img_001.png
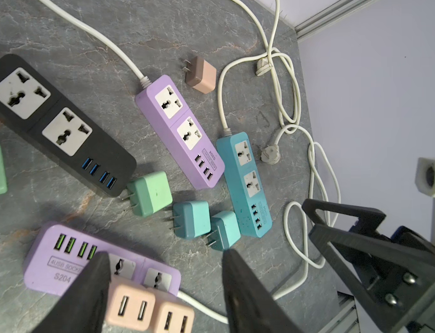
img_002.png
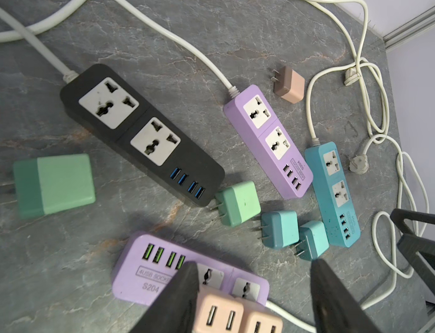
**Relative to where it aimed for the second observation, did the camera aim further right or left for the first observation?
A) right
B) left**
A)

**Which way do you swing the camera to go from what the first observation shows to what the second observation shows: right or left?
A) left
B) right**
A)

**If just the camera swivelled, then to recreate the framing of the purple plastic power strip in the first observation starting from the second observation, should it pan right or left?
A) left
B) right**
B)

